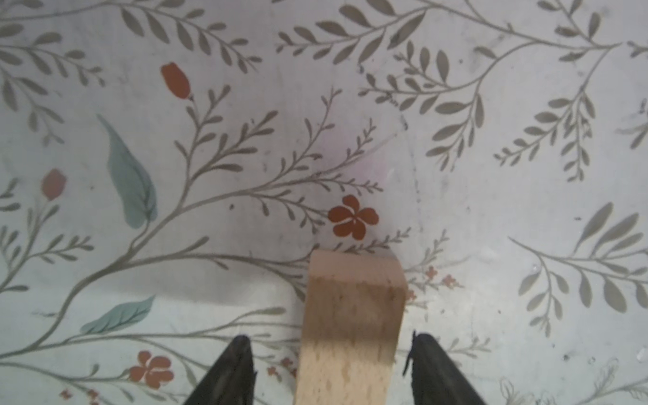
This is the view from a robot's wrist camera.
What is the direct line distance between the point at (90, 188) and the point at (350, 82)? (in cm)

8.5 cm

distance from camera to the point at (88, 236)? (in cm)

10.7 cm

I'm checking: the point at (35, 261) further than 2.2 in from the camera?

yes

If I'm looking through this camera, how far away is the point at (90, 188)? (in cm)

10.2 cm

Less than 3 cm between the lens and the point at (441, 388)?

no

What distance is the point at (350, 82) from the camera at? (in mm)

89 mm

